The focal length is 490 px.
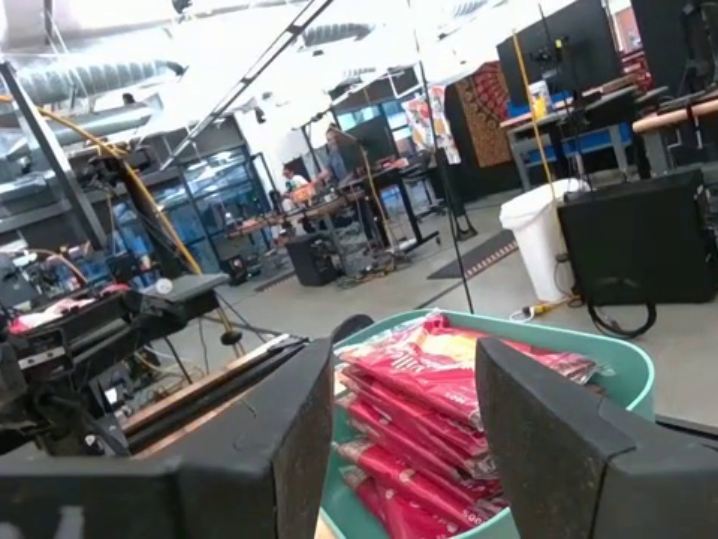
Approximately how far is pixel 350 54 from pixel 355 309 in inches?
121.76

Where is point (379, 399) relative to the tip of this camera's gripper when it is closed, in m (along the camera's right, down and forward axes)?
(0.003, 0.074, 0.238)

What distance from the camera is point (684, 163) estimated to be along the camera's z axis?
2.28 metres

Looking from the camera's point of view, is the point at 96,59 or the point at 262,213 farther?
the point at 262,213

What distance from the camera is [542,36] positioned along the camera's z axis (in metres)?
2.56

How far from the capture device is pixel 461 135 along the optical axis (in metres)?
5.28

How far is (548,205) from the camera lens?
2.42 m

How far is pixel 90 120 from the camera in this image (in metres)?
4.67

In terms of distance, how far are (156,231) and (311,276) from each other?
12.167 feet

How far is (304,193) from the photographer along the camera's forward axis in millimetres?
5045

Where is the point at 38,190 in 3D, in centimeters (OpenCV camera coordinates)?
(-325.2, -79.6, 488.1)

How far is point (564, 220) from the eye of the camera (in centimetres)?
224.9

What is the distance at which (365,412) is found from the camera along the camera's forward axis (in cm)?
36.9

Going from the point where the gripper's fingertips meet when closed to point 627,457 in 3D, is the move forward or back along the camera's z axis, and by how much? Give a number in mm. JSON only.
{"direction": "back", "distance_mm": 52}

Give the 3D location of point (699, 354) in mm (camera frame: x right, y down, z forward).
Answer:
(1238, 307, 1723)

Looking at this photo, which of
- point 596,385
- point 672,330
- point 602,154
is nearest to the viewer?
point 596,385

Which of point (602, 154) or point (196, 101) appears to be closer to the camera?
point (602, 154)

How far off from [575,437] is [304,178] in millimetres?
5386

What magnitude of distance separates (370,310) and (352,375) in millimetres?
3284

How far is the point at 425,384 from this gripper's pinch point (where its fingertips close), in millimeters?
195

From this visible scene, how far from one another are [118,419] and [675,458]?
860 mm

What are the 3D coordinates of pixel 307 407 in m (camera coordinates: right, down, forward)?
(-0.008, 0.022, 0.076)

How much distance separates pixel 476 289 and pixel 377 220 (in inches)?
66.29

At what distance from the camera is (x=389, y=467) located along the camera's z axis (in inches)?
13.23

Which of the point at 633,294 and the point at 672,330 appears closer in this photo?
the point at 672,330

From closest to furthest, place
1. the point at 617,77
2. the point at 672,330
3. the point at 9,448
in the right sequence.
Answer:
1. the point at 9,448
2. the point at 672,330
3. the point at 617,77

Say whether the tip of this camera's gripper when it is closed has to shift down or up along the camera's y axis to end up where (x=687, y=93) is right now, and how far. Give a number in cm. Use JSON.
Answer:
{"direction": "up", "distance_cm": 89.6}
